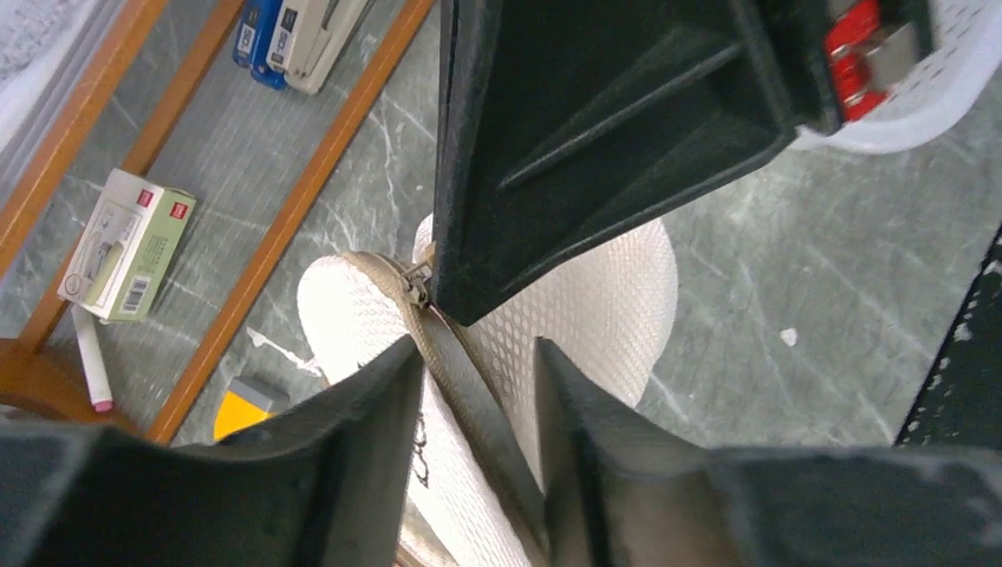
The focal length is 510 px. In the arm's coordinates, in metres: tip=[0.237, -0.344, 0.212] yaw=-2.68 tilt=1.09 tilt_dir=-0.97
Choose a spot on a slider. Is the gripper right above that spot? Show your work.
Slider: pixel (416, 284)
Where the gripper would land: (478, 346)
Gap right in the image: about -0.008 m
Gap up in the image: about 0.014 m
Image right, in the arm's axes = (cos(yaw), sin(yaw)) = (cos(-2.68), sin(-2.68)) = (-0.895, -0.445)
Image up, in the arm's axes = (-sin(yaw), cos(yaw)) = (0.445, -0.895)
Move = gap right * image right + gap up * image up = -0.008 * (-0.895, -0.445) + 0.014 * (0.445, -0.895) = (0.013, -0.009) m
Target = tip + move = (0.237, -0.344) + (0.013, -0.009) = (0.250, -0.353) m
Length of the move = sqrt(0.013^2 + (-0.009)^2) = 0.016 m
Lined up (within 0.02 m)? 0.016 < 0.02, so yes
